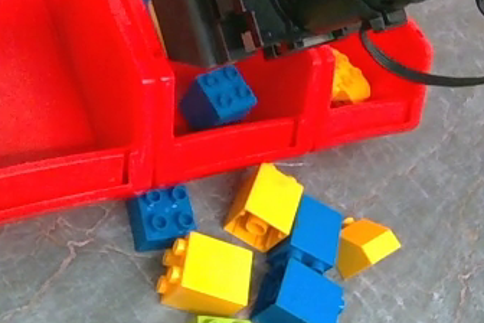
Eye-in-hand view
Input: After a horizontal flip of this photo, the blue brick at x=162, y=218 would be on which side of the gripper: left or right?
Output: right
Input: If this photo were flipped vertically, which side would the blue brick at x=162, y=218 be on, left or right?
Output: left
